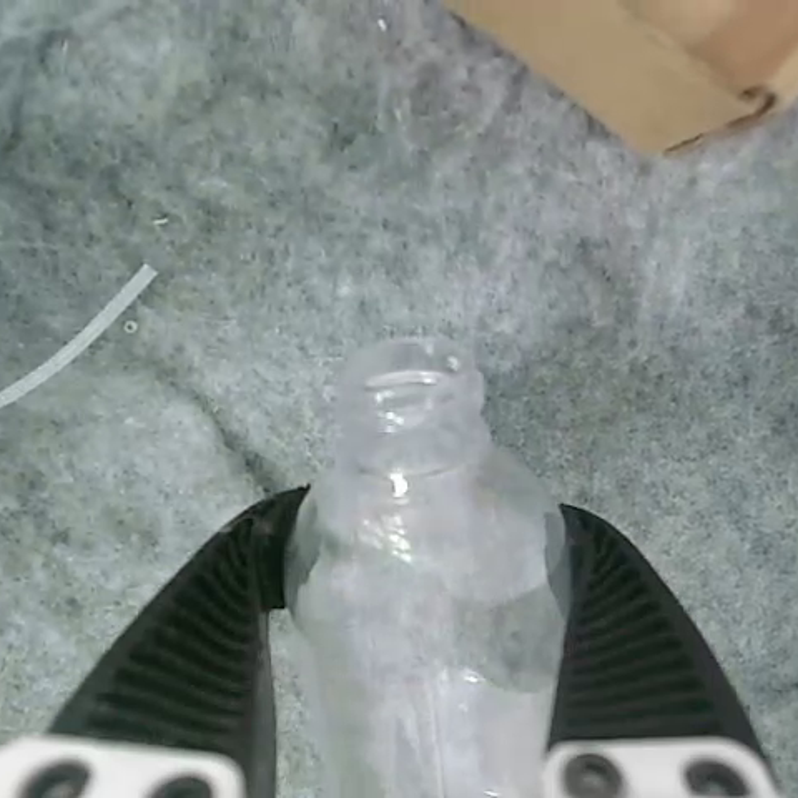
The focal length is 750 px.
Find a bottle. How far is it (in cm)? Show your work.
Location: (428, 569)
Opposite edges: (286, 568), (567, 568)
Size in the image = 567 - 286 = 281 px
Real size ≈ 4.4 cm
Depth = focal length × real size / size in the image = 750 × 4.4 / 281 = 11.7 cm
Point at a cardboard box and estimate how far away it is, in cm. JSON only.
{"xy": [672, 73], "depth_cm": 11.8}
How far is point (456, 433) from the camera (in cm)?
12.1
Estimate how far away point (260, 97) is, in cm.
15.8
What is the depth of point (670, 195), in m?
0.165
